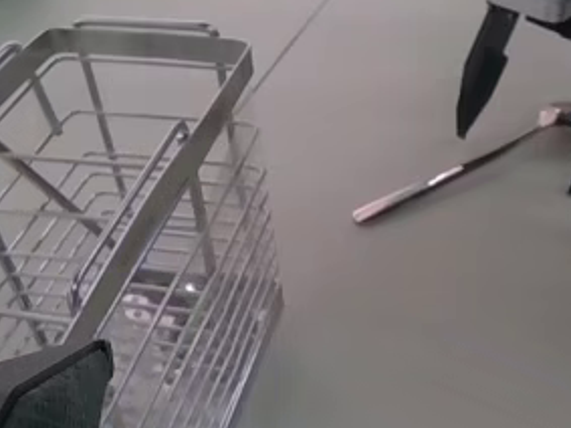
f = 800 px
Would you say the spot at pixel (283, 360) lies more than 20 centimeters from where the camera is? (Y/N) Y
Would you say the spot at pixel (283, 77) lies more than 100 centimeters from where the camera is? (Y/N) N
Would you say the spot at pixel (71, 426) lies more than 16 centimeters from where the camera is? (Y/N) N
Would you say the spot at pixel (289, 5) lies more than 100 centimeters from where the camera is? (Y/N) N
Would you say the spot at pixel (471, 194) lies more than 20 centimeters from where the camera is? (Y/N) Y
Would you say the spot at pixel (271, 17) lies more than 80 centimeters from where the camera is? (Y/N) N
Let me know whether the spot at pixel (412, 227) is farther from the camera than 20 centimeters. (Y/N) Y
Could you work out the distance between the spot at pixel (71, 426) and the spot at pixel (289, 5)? about 58.8 centimeters
